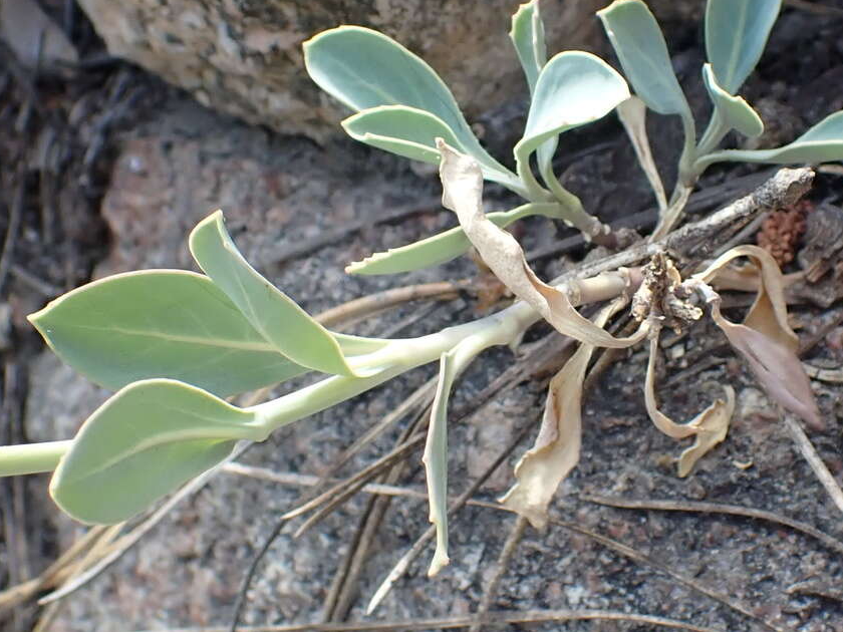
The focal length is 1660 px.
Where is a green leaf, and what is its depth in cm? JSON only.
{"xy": [161, 333], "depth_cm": 18.2}
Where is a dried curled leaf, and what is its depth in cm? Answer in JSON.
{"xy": [514, 255], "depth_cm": 18.0}
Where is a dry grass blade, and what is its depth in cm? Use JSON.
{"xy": [452, 626], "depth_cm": 22.0}
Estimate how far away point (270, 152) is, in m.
0.256
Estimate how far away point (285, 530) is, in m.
0.237
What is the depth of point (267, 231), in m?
0.252
